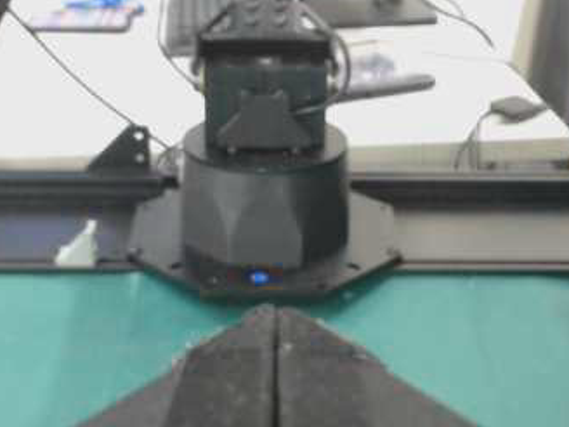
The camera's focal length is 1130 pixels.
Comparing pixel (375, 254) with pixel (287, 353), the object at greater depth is pixel (375, 254).
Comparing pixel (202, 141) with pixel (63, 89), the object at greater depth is pixel (63, 89).
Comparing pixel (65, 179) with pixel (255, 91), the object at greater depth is pixel (65, 179).
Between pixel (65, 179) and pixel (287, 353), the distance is 812 millimeters.
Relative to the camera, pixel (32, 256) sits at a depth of 832 millimeters.
